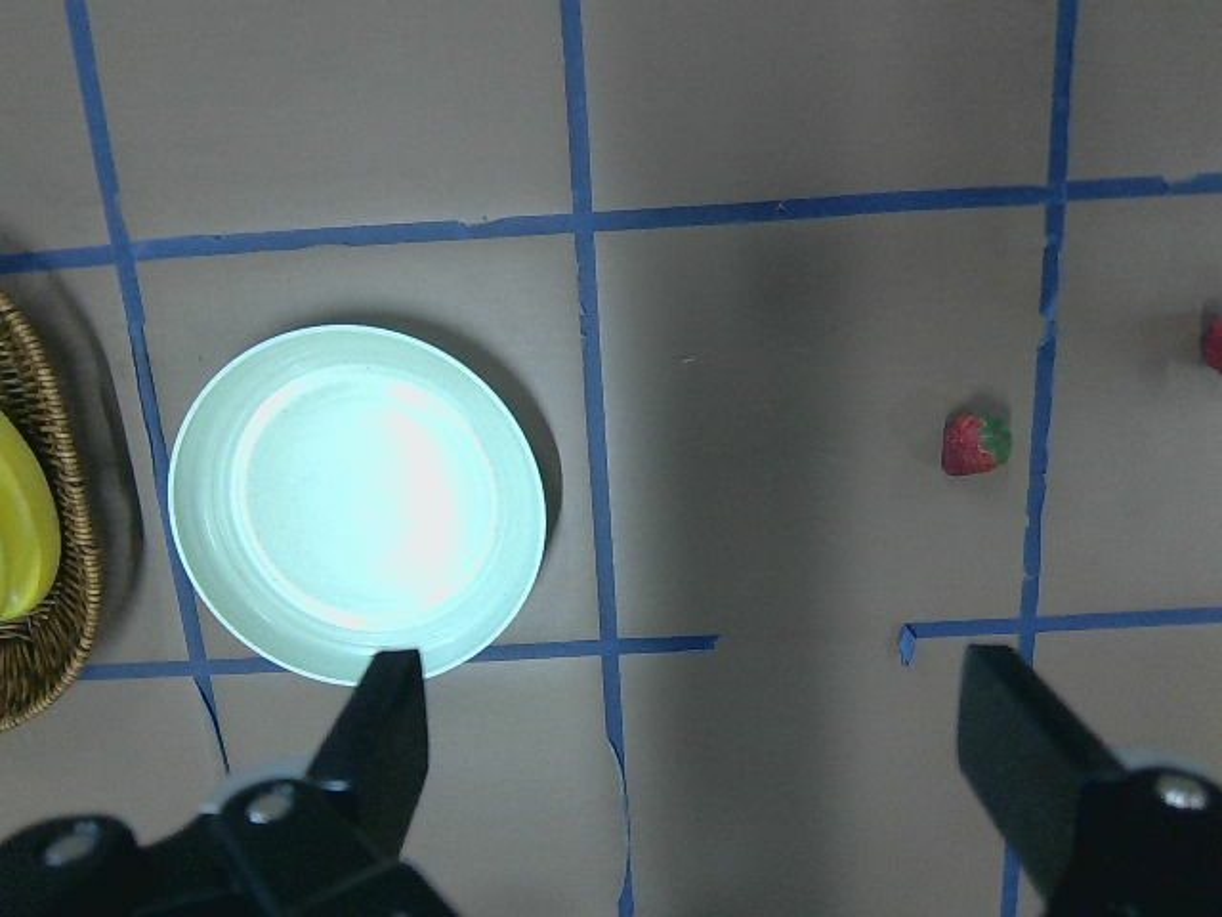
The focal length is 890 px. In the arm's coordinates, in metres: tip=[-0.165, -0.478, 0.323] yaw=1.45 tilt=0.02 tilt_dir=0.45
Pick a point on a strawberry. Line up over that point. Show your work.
Strawberry: pixel (974, 440)
Where the gripper would land: (654, 391)
Error right in the picture ~ 0.161 m
Error up in the picture ~ -0.023 m
Picture right, in the arm's axes = (cos(yaw), sin(yaw)) = (cos(1.45), sin(1.45)) = (0.121, 0.993)
Picture up, in the arm's axes = (-sin(yaw), cos(yaw)) = (-0.993, 0.121)
Move = error right * picture right + error up * picture up = 0.161 * (0.121, 0.993) + (-0.023) * (-0.993, 0.121) = (0.042, 0.157) m
New position = tip + move = (-0.165, -0.478) + (0.042, 0.157) = (-0.123, -0.321) m
Length of the move = sqrt(0.042**2 + 0.157**2) = 0.163 m
Lined up already (within 0.02 m)? 0.163 >= 0.02, so no
